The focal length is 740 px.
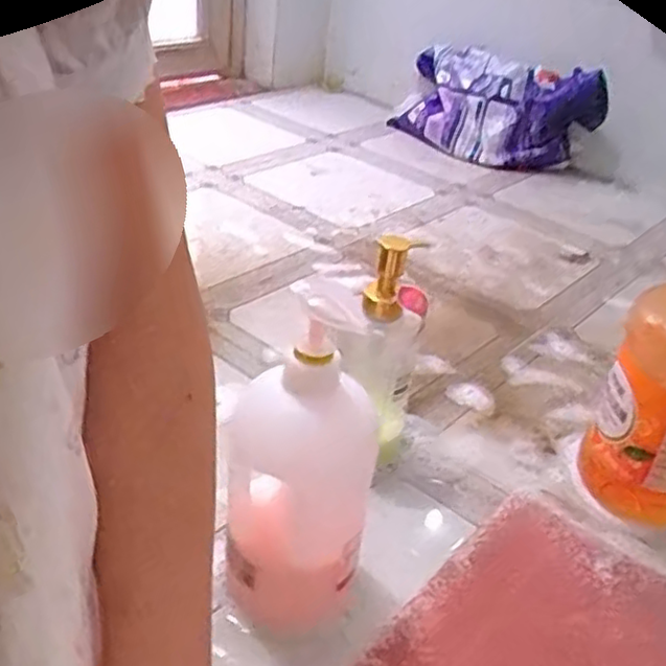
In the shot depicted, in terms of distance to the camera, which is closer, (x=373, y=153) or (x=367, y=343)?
(x=367, y=343)

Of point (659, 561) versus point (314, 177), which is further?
point (314, 177)

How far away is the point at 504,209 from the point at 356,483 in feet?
2.573

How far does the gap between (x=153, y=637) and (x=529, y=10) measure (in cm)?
121.1

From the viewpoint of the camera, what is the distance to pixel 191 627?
1.171ft

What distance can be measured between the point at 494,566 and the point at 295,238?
56.1 cm

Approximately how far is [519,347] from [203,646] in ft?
1.934

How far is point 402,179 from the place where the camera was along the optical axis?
1.255 metres

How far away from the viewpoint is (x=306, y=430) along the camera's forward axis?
0.453 metres

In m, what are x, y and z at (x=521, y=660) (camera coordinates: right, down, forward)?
(0.134, 0.232, 0.523)

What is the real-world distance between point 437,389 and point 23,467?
1.911 ft

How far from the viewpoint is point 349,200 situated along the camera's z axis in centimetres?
117.7

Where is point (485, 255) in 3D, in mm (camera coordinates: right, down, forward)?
(213, -108, 1031)

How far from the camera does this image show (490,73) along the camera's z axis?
1.292 metres

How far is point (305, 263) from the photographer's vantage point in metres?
0.963

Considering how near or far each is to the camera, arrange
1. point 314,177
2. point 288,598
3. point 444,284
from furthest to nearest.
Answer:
point 314,177, point 444,284, point 288,598

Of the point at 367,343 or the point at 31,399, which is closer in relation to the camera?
the point at 31,399

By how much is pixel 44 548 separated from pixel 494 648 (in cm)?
37.4

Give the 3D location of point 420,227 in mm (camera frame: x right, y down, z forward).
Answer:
(132, -159, 1115)

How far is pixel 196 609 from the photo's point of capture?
0.358 m

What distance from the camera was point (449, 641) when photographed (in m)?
0.531

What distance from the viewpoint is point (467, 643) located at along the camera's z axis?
1.741 feet

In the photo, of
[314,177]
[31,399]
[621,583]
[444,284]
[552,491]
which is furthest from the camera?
[314,177]
